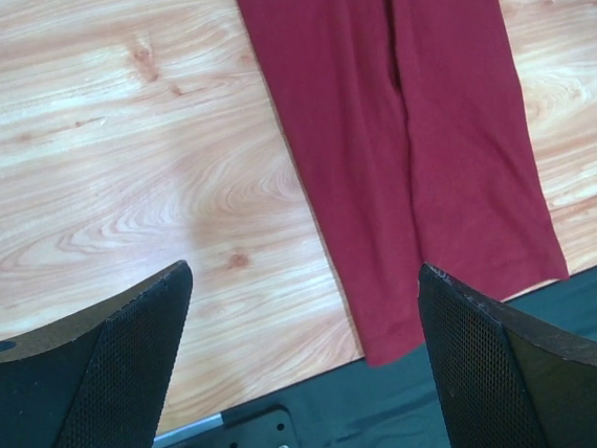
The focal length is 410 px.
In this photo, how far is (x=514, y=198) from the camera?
375mm

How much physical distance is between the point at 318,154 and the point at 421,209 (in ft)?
0.34

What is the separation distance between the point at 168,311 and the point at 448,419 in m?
0.09

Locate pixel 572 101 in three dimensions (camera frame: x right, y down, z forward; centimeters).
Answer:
(26.4, -11.9, 38.3)

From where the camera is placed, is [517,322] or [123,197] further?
[123,197]

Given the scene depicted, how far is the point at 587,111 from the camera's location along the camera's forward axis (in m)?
0.39

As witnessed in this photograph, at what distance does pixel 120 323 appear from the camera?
9.3 cm

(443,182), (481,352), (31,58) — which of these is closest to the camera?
(481,352)

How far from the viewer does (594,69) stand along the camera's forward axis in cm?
38.5

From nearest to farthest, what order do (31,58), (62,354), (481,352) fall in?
(62,354) < (481,352) < (31,58)

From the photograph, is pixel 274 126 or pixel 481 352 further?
pixel 274 126

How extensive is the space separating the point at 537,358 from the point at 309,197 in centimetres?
27.4

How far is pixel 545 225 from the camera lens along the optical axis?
383 mm

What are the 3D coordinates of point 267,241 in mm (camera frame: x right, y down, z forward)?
(-25, 14, 336)

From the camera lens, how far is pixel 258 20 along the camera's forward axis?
32.0cm

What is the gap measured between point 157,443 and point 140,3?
345 mm

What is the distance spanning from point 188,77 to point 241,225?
12.2 cm

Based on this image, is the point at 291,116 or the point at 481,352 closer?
the point at 481,352

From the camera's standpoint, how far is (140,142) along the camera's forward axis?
31.2cm

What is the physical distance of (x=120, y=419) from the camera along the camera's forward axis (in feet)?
0.31

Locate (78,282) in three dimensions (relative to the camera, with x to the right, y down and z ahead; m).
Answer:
(-0.167, 0.044, 0.310)

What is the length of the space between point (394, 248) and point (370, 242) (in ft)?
0.07

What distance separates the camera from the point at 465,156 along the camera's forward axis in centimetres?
36.3
